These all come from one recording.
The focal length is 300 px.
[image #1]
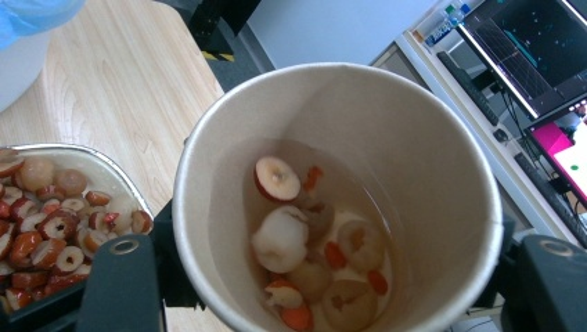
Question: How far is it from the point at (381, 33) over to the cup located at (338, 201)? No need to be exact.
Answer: approx. 143 cm

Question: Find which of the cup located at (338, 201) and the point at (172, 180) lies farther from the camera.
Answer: the point at (172, 180)

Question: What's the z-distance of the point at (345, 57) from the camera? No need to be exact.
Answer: approx. 149 cm

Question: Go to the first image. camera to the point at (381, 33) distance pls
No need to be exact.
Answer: approx. 136 cm

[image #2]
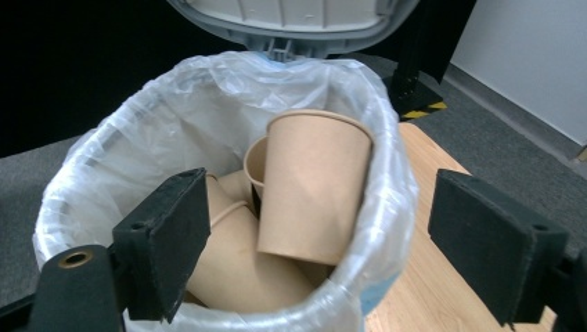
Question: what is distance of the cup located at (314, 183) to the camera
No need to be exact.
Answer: approx. 16 cm

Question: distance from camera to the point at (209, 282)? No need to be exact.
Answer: approx. 18 cm

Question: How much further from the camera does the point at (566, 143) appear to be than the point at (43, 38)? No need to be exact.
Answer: approx. 23 cm

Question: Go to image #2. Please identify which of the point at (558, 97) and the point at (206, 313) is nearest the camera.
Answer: the point at (206, 313)

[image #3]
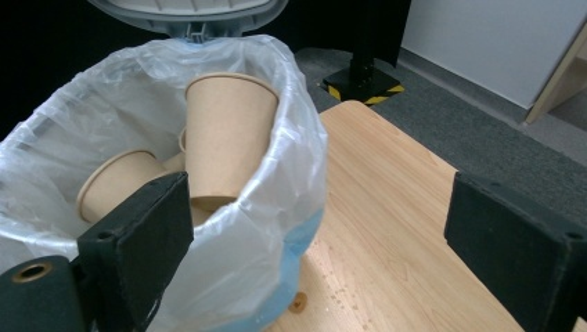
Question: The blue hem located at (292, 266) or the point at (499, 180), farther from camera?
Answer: the point at (499, 180)

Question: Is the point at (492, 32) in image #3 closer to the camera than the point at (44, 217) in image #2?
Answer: no

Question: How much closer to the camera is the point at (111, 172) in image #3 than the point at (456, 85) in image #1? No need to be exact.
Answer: 112 cm

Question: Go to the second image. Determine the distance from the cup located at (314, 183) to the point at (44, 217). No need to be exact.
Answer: approx. 14 cm

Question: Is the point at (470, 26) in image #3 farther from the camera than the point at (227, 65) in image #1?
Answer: no

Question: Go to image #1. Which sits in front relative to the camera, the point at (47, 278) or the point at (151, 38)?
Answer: the point at (47, 278)

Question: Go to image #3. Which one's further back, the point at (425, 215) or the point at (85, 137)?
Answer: the point at (425, 215)

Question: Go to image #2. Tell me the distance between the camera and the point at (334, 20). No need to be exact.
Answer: approx. 22 cm

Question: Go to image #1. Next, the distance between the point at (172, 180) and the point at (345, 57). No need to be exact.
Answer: approx. 130 cm

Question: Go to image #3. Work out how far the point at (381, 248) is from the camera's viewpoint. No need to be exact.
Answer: approx. 38 cm

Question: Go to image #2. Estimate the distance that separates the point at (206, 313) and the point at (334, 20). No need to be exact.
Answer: approx. 20 cm

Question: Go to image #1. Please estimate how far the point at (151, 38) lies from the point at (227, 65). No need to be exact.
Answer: approx. 118 cm

